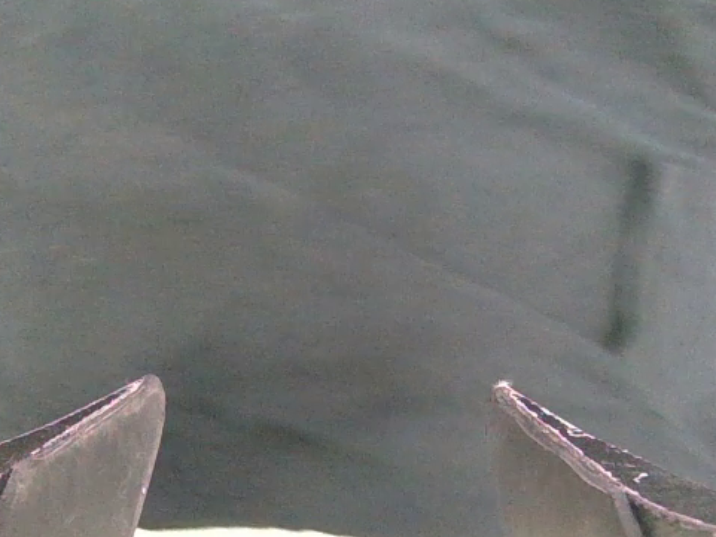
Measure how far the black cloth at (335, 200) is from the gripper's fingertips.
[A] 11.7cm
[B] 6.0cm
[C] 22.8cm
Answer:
A
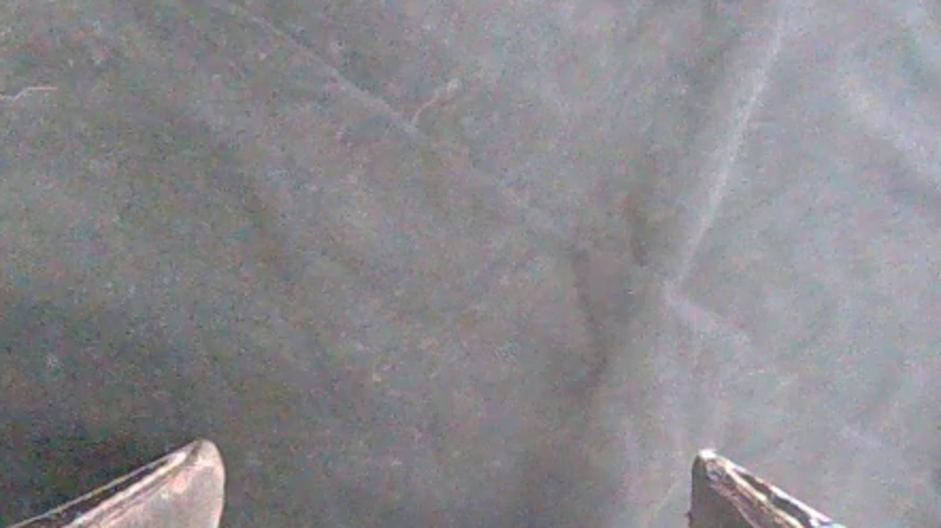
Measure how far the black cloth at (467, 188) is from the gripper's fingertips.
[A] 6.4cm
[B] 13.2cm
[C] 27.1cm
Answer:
A
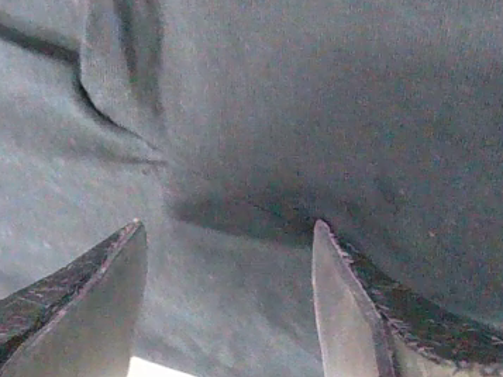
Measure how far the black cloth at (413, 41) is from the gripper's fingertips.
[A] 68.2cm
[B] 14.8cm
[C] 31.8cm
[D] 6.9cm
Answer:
D
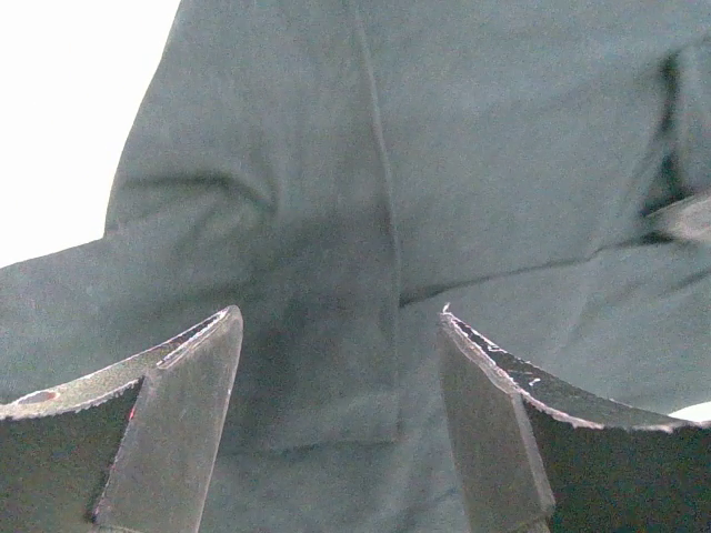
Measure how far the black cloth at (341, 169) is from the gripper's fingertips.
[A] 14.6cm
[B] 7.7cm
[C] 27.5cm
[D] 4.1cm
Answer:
B
